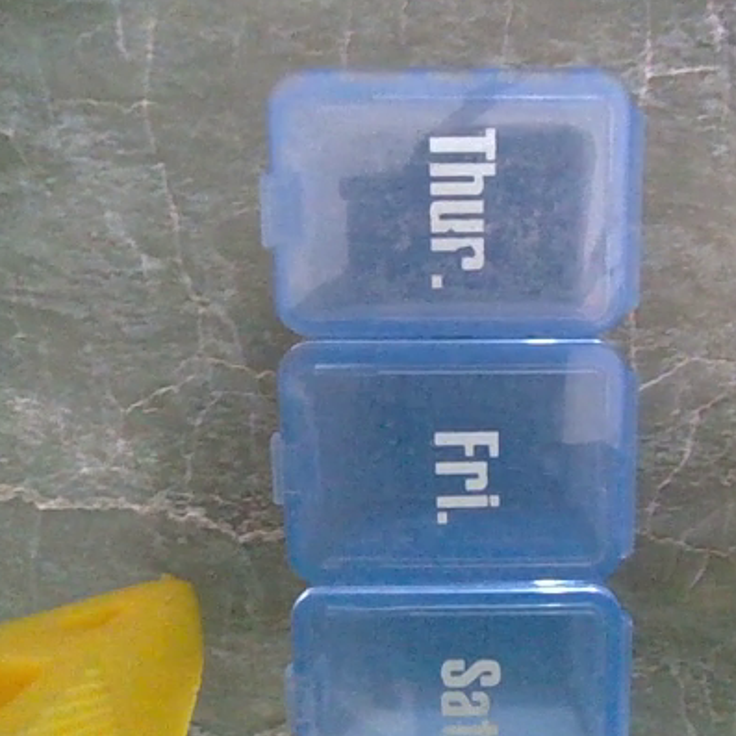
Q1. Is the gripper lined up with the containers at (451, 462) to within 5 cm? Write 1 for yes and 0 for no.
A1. 1

